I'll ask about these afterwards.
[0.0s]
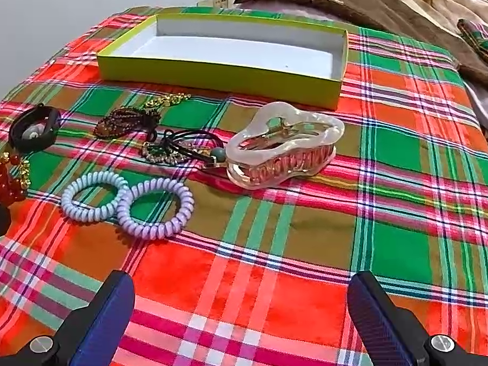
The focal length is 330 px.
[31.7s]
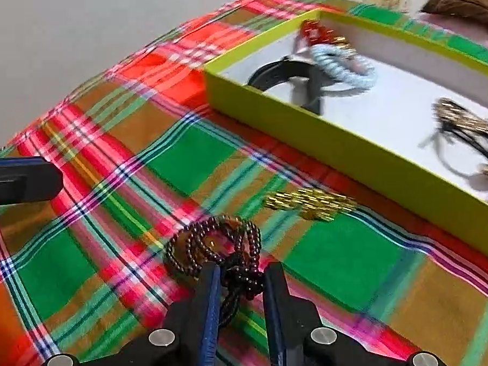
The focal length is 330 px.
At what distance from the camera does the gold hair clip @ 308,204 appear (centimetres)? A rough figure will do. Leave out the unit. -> 17
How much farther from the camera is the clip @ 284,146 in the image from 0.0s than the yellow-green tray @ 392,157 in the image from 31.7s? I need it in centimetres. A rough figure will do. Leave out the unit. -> 8
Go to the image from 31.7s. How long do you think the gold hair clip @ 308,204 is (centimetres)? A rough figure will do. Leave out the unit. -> 4
